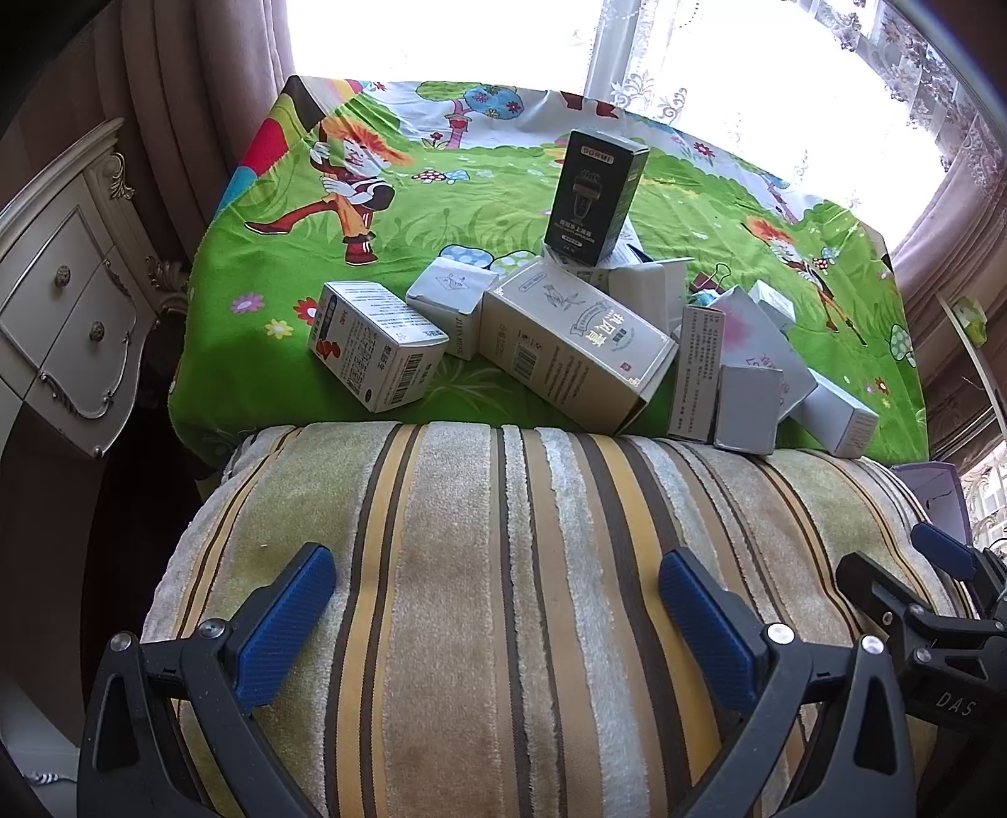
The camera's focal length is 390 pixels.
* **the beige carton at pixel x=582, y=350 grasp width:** 6.7 cm
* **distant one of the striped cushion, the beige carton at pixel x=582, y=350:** the beige carton
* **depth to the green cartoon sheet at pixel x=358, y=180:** 32.3 cm
